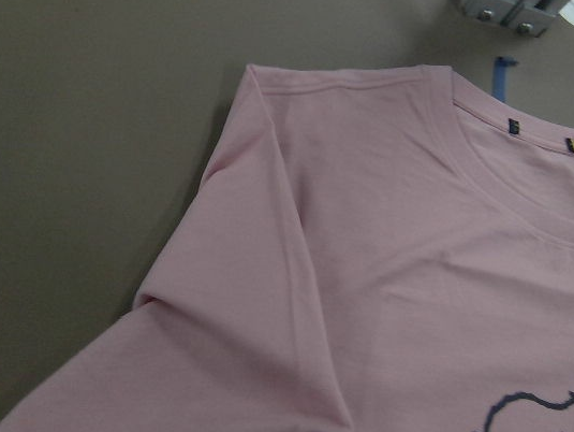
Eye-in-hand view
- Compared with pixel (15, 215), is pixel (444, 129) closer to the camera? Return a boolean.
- False
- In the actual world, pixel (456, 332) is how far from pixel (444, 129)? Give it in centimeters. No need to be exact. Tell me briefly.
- About 13 centimeters.
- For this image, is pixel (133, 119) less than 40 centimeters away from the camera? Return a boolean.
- True
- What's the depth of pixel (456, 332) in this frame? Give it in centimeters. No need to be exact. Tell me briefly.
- 27 centimeters from the camera.
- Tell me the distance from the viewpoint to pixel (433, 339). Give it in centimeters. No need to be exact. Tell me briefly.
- 26 centimeters.
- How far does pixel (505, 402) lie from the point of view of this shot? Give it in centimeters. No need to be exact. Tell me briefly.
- Looks like 26 centimeters.
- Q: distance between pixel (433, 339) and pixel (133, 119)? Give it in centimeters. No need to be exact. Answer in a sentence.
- They're about 20 centimeters apart.
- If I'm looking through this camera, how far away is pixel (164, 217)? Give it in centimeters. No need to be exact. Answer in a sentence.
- It's 26 centimeters away.
